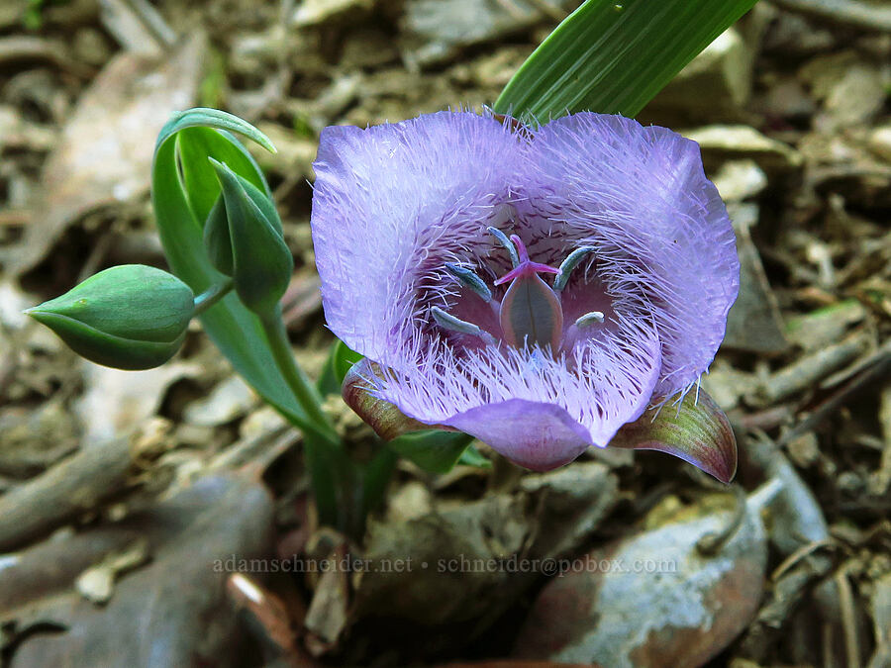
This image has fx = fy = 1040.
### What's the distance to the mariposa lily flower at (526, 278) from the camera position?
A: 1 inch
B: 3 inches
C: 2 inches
B

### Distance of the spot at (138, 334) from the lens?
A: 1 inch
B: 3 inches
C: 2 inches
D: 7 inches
B

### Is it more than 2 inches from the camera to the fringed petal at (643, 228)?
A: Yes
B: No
A

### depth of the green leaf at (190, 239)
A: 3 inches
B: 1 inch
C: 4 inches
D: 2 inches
C

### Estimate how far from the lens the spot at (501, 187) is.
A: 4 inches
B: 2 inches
A

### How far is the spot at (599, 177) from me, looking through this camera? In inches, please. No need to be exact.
3 inches

